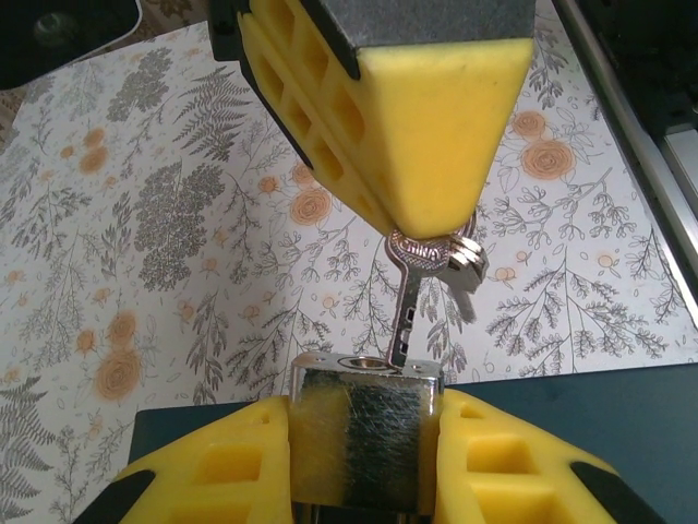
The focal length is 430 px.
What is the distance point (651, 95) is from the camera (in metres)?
0.333

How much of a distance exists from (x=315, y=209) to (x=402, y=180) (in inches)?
12.08

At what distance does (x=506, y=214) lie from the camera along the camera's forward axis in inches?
12.95

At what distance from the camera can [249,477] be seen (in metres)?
0.071

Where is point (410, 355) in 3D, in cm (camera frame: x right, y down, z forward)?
(4.1, 6.6, 30.2)

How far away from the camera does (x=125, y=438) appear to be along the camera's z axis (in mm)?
333

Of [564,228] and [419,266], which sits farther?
[564,228]

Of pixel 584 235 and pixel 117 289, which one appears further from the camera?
pixel 117 289

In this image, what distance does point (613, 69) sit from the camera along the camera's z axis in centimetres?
35.9

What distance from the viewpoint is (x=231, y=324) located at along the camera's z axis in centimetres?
35.3

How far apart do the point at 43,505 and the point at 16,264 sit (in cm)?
26.2

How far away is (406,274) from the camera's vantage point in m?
0.089

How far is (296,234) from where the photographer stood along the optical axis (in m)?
0.376

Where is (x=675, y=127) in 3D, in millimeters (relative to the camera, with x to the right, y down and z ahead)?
(244, -102, 318)

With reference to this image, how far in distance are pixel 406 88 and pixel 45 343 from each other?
459 millimetres

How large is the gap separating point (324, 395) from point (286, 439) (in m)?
0.010

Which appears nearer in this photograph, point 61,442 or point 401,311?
point 401,311
